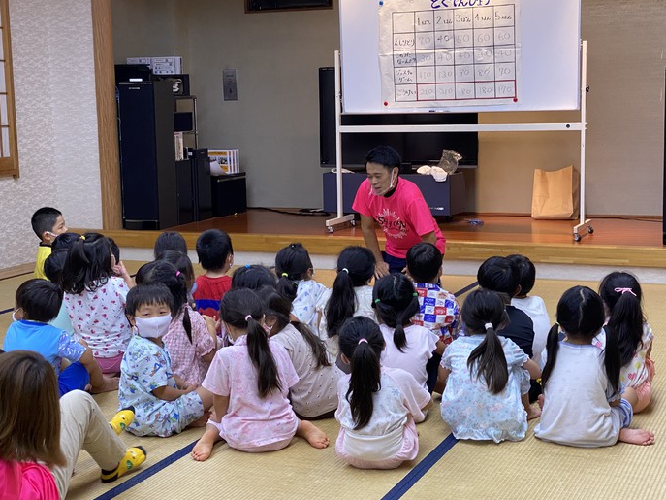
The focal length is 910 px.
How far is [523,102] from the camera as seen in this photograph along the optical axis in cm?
587

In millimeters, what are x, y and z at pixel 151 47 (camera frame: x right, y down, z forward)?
(-1565, -1749, 7844)

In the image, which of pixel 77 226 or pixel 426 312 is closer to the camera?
pixel 426 312

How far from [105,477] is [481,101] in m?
4.00

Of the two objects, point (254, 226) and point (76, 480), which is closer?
point (76, 480)

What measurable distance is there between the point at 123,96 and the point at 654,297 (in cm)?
392

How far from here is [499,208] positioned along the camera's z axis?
741 cm

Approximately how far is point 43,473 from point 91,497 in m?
0.56

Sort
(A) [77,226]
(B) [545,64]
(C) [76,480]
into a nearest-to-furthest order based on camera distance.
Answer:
1. (C) [76,480]
2. (B) [545,64]
3. (A) [77,226]

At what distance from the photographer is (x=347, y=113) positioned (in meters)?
6.41

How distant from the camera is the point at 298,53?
25.9 ft

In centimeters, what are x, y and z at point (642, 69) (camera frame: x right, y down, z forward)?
(233, -136, 683)

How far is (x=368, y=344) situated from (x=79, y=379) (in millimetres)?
1236

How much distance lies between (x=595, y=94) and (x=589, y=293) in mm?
4551

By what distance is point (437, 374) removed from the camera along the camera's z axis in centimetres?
336

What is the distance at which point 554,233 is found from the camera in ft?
20.3

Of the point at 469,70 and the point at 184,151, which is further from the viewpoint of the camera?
the point at 184,151

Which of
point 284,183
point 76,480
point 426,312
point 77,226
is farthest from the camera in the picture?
point 284,183

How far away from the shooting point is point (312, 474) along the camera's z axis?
9.08 feet

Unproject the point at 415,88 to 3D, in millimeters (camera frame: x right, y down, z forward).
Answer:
(554, -1083, 6110)

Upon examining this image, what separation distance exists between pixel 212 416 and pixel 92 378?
2.09 feet

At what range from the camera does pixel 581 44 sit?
5878mm

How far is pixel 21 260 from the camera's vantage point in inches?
255
